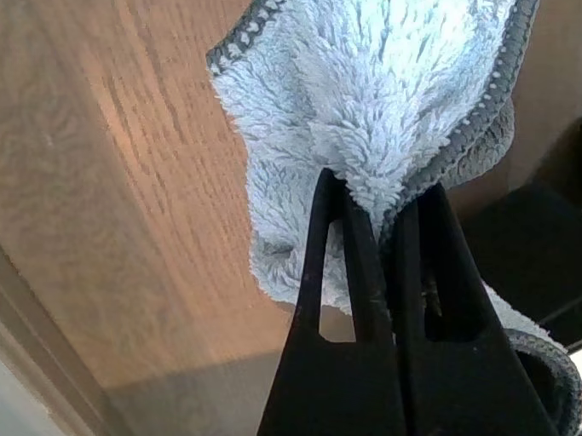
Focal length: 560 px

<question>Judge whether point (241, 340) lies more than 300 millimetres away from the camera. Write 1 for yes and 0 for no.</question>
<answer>1</answer>
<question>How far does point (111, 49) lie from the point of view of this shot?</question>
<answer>424 millimetres</answer>
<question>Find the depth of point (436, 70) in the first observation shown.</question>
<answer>93 millimetres</answer>
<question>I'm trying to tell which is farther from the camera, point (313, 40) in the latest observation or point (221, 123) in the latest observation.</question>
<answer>Point (221, 123) in the latest observation</answer>
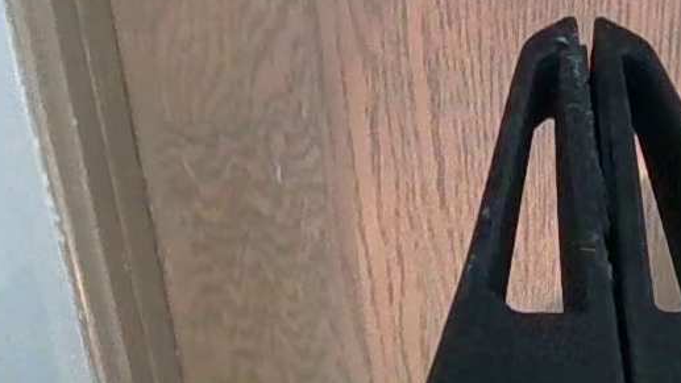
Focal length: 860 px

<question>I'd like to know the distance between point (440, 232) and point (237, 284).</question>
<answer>140 millimetres</answer>
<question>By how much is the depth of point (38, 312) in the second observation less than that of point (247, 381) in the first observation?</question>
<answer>224 millimetres</answer>
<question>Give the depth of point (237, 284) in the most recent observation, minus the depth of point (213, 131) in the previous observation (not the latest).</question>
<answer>121 millimetres</answer>
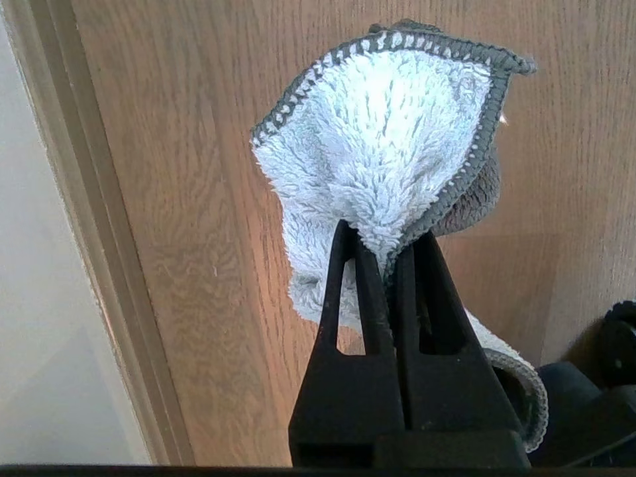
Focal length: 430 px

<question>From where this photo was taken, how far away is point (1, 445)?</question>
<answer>348 millimetres</answer>
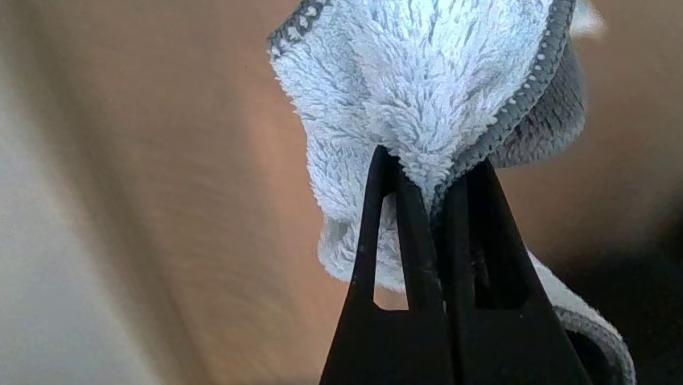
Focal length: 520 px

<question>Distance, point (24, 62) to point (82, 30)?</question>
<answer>55 millimetres</answer>
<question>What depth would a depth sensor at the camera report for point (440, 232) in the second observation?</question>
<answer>567 millimetres</answer>
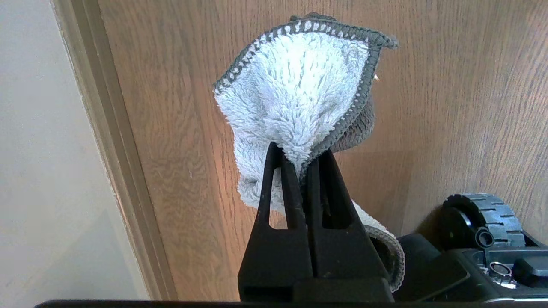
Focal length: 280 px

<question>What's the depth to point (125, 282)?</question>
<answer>481 millimetres</answer>
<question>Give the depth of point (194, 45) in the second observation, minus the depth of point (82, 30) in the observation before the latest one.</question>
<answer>106 millimetres</answer>
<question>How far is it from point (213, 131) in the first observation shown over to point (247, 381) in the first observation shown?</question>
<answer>382 millimetres</answer>
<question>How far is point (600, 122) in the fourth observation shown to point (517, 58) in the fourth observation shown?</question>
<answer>444 millimetres</answer>
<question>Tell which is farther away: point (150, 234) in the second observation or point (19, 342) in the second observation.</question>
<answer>Point (150, 234) in the second observation</answer>
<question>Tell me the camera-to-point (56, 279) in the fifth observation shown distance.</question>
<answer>342 millimetres</answer>
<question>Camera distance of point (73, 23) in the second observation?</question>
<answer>498 millimetres</answer>
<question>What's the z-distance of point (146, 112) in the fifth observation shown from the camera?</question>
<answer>467 millimetres</answer>
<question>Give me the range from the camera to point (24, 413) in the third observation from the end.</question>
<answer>371 millimetres</answer>
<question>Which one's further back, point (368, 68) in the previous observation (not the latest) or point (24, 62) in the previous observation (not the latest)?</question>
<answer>Point (24, 62) in the previous observation (not the latest)</answer>
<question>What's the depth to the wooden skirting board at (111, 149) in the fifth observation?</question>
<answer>427 millimetres</answer>
